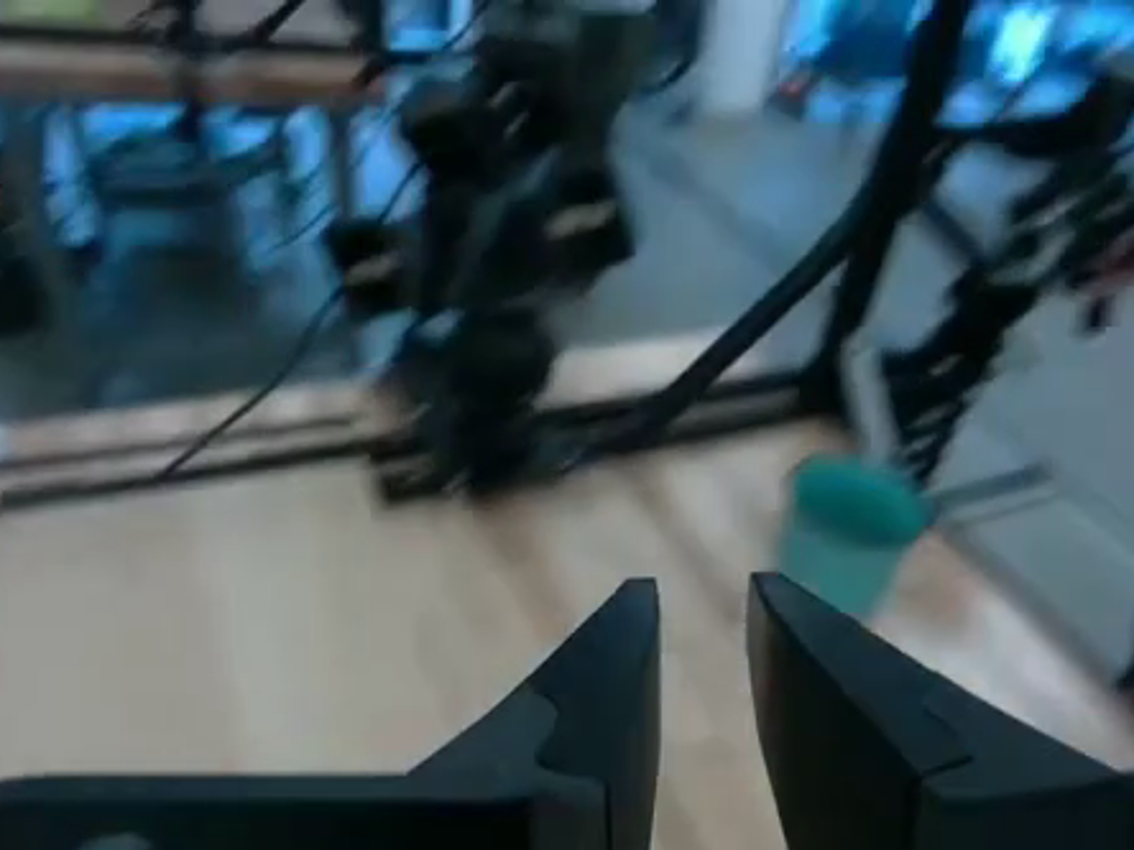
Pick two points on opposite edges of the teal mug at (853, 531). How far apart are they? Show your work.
Actual size ≈ 9.4 cm
Edges: (793, 494), (899, 560)
Size in the image = √((899 - 793)² + (560 - 494)²) = 125 px
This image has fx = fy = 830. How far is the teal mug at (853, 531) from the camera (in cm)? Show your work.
Depth = focal length × actual size / size in the image = 830 × 9.4 / 125 = 62.4 cm
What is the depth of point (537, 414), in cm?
78.2
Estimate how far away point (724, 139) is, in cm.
418.9
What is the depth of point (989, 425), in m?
2.46
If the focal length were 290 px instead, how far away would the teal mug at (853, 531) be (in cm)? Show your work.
Depth = focal length × actual size / size in the image = 290 × 9.4 / 125 = 21.8 cm
